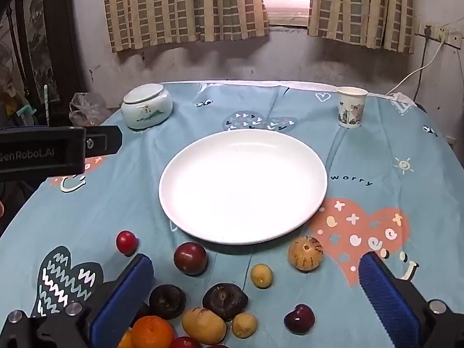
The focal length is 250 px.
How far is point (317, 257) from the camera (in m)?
0.273
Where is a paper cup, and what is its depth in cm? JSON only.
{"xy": [350, 98], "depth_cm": 47.7}
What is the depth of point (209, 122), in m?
0.563
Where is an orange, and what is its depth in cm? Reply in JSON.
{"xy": [153, 335], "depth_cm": 19.8}
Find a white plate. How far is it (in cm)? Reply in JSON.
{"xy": [236, 187], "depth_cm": 39.1}
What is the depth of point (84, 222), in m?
0.347
